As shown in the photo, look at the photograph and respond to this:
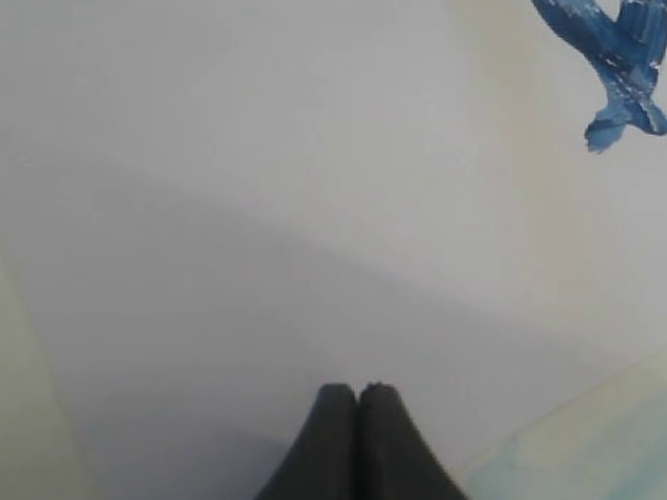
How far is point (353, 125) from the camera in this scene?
6.09 inches

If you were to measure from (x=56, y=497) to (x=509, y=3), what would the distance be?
148 mm

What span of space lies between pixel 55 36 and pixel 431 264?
0.089m

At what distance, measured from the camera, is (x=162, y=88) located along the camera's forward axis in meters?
0.146

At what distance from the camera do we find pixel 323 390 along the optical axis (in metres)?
0.114

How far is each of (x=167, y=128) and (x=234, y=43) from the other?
2.5cm

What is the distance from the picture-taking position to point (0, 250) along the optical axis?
0.129 m

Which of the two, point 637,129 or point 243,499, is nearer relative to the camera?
point 243,499

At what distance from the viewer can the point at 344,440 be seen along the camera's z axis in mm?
95

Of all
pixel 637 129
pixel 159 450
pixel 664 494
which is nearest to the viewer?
pixel 159 450

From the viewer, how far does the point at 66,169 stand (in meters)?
0.136

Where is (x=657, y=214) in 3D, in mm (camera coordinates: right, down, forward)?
(78, -9, 168)

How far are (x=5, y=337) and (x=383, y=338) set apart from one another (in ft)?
0.228

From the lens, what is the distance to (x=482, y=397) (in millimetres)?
144

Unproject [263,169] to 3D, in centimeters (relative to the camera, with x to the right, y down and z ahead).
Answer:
(-1.5, -1.7, 14.7)

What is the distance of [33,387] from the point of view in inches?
4.88

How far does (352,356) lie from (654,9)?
0.127 meters

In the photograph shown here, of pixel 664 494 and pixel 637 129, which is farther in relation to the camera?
pixel 637 129

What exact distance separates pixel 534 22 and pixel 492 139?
0.119ft

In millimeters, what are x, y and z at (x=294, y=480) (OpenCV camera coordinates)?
(-5, 28, 85)

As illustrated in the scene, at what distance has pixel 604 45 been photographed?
0.588ft

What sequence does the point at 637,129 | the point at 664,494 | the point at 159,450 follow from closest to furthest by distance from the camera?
1. the point at 159,450
2. the point at 664,494
3. the point at 637,129

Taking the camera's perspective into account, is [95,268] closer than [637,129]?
Yes
